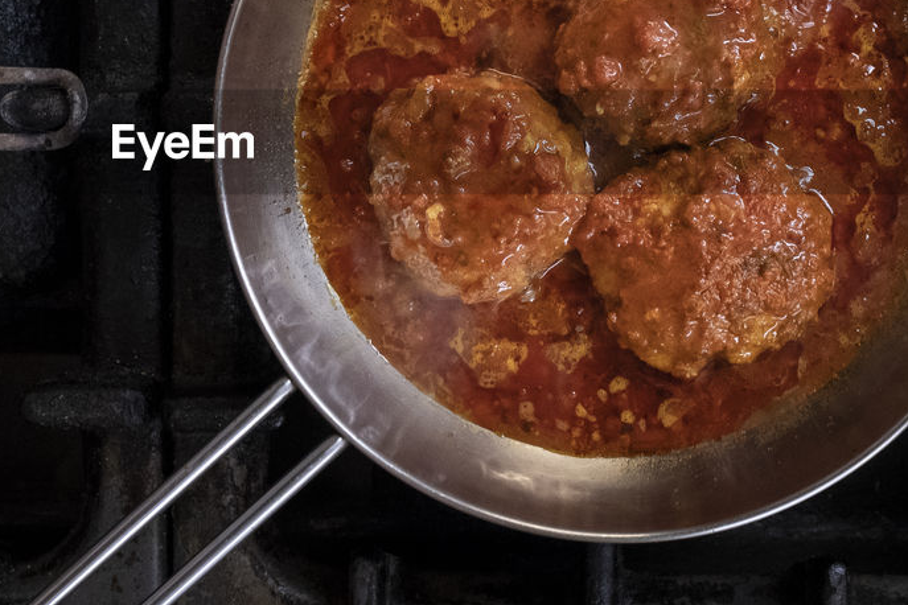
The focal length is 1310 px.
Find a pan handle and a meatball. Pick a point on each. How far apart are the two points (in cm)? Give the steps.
Pan handle: at (175, 490), depth ≈ 35.6 cm
Meatball: at (707, 256), depth ≈ 37.7 cm
Difference across the image ≈ 16.3 cm
Depth difference = 37.7 - 35.6 = 2.1 cm
Distance = √(difference across the image² + depth difference²) = √(16.3² + 2.1²) = 16.4 cm
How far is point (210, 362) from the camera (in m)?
0.41
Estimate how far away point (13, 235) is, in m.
0.44
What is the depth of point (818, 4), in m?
0.40
